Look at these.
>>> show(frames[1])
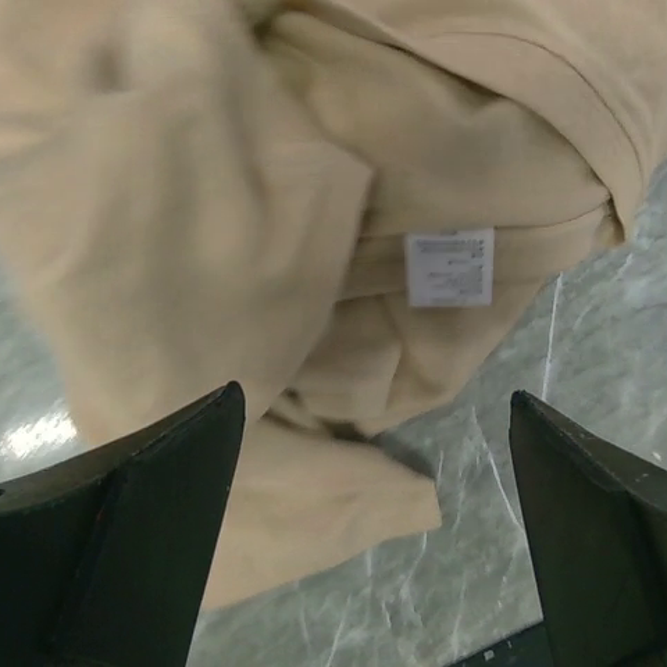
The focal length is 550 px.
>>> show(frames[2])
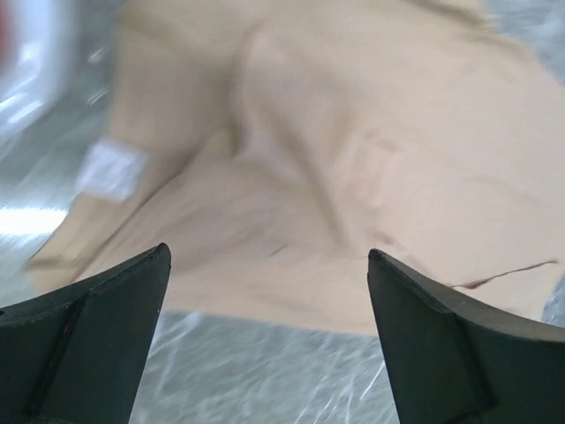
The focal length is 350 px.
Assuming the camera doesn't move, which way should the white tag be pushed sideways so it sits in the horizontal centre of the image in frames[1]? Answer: left
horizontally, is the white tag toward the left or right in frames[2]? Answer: left
